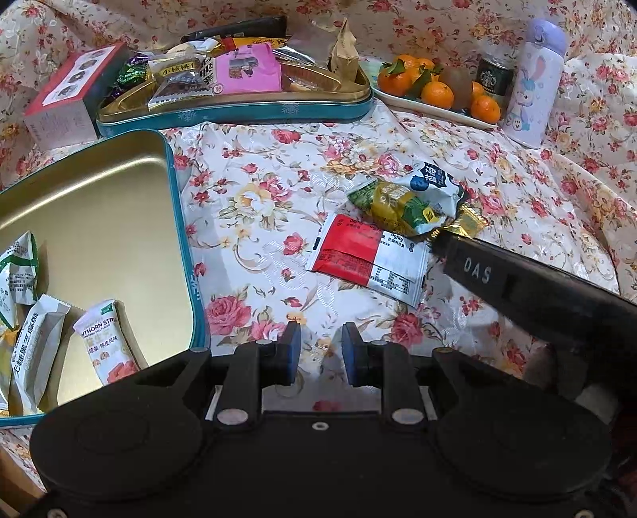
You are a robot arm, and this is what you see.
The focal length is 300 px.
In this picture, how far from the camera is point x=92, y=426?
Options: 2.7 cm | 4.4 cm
4.4 cm
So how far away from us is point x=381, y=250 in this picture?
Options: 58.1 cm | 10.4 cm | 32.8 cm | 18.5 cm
18.5 cm
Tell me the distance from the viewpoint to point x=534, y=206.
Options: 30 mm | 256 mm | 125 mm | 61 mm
256 mm
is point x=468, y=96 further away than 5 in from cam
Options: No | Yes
Yes
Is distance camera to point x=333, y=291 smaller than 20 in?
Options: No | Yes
Yes
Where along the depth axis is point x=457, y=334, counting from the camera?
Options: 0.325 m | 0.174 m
0.174 m
